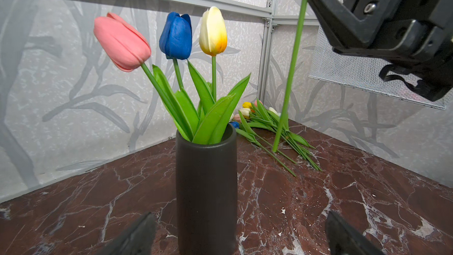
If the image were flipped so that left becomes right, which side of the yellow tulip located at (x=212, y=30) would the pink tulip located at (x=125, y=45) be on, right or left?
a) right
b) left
a
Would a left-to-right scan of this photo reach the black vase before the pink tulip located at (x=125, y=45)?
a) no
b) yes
a
